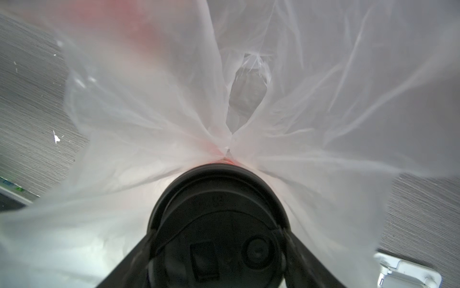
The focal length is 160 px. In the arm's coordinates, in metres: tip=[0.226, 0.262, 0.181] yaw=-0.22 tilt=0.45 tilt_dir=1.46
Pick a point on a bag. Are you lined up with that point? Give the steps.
Bag: at (368, 73)
Going straight down, the gripper lands at: (227, 176)
Gap right in the image ≈ 0.218 m
Gap up in the image ≈ 0.153 m
Image right, in the arm's axes = (cos(yaw), sin(yaw)) = (cos(-0.22), sin(-0.22)) = (0.976, -0.218)
Image up, in the arm's axes = (-sin(yaw), cos(yaw)) = (0.218, 0.976)
Move = gap right × image right + gap up × image up = 0.218 × (0.976, -0.218) + 0.153 × (0.218, 0.976) = (0.246, 0.102) m
Goal = tip + move = (0.226, 0.262) + (0.246, 0.102) = (0.472, 0.364) m
Length of the move = √(0.246² + 0.102²) = 0.266 m
Lined up (within 0.02 m)? 0.266 ≥ 0.02, so no
